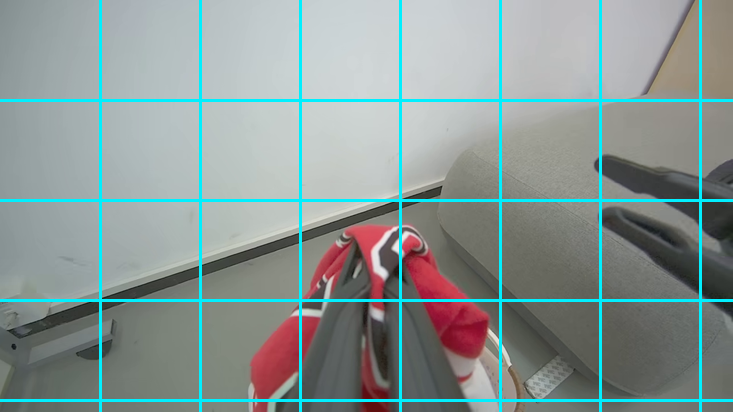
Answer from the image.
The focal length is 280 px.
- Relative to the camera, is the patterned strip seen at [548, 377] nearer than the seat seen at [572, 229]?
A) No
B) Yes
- A
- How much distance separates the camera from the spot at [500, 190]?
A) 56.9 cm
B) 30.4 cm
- A
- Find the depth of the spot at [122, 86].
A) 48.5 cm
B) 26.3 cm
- A
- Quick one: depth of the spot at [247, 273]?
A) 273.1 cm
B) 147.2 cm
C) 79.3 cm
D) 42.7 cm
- C
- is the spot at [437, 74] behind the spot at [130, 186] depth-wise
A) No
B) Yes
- B
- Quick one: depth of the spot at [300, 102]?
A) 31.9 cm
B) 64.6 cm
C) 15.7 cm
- B
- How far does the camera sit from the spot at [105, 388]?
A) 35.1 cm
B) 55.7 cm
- B
